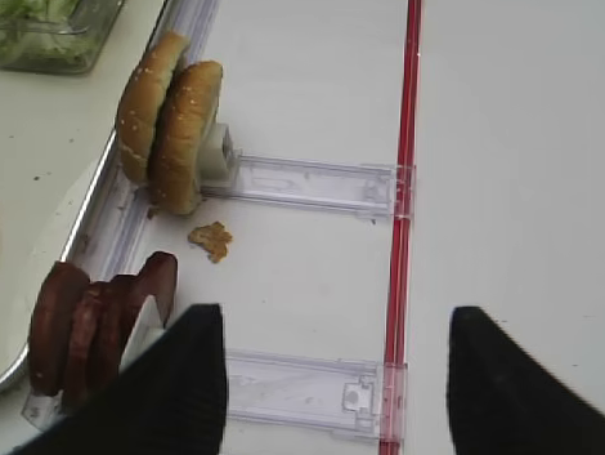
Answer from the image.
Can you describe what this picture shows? Bread buns and reddish-brown sausage-like items stand in clear plastic holders on a white surface, with a container of chopped greens in the corner and dark gripper fingers at the bottom.
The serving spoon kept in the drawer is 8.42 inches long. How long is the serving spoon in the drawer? 8.42 inches
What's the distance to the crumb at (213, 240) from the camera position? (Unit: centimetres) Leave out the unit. 38.4
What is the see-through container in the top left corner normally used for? It is normally used for holding or storing food.
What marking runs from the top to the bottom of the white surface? A red stripe
